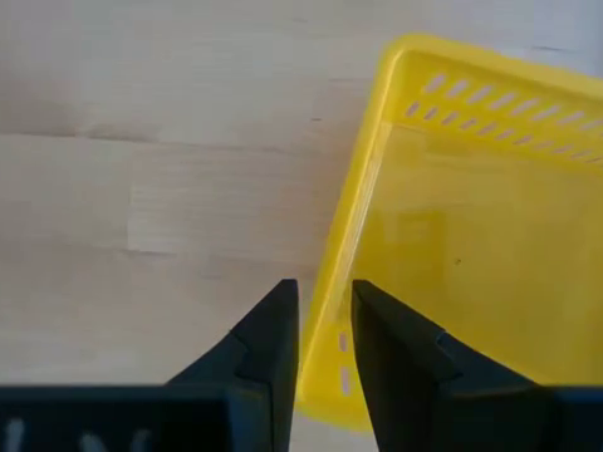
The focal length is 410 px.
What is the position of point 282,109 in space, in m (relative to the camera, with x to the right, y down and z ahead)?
(-0.009, -0.050, 0.175)

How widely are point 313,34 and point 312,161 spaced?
0.177 feet

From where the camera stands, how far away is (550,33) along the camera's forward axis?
0.532 ft

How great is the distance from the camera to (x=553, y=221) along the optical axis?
0.166 metres

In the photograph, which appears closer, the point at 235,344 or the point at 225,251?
the point at 235,344

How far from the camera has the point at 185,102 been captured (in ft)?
0.582

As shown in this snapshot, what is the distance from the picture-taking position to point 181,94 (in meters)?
0.177

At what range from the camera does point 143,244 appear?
0.598ft

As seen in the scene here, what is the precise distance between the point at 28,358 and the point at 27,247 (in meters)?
0.053

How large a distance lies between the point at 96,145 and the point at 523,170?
0.184 meters

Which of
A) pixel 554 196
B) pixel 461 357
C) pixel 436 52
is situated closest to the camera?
pixel 461 357

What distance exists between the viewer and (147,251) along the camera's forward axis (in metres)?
0.183

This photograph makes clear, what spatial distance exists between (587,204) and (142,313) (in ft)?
0.639

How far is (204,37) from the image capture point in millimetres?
175

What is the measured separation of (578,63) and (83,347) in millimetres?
246

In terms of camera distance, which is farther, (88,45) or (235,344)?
(88,45)

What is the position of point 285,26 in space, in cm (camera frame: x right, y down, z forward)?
(-0.7, -8.5, 17.3)

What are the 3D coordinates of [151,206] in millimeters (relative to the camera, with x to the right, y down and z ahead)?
(-67, -9, 181)

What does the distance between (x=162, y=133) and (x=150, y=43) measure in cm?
4.0

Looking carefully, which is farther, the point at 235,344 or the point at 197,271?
the point at 197,271

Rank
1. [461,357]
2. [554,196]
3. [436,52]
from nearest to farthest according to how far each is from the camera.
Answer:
[461,357], [436,52], [554,196]

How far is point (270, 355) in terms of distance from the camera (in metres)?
0.063

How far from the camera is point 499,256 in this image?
168mm
